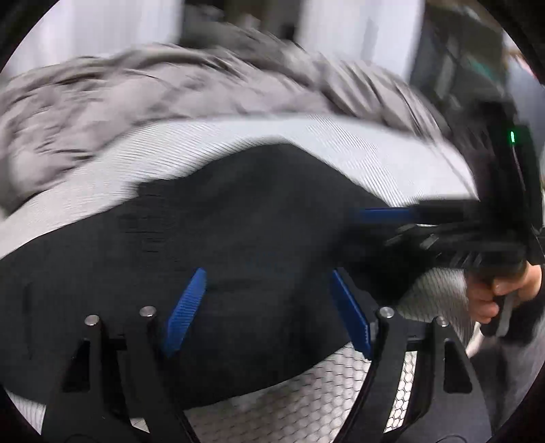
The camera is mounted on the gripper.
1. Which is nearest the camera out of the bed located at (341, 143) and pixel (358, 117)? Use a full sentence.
Measured from the camera, the closer of the bed located at (341, 143) and pixel (358, 117) is the bed located at (341, 143).
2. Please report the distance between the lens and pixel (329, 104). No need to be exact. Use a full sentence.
The z-distance from the camera to pixel (329, 104) is 60 cm.
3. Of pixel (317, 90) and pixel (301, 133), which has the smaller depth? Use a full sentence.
Between pixel (317, 90) and pixel (301, 133), the lens is nearest to pixel (301, 133).
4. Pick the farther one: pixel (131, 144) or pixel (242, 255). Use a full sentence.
As for pixel (131, 144) and pixel (242, 255), the farther away is pixel (131, 144).
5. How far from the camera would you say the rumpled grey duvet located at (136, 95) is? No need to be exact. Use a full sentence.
The camera sees the rumpled grey duvet located at (136, 95) at a depth of 43 cm.
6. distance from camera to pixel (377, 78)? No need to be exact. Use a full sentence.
Measured from the camera, pixel (377, 78) is 55 cm away.
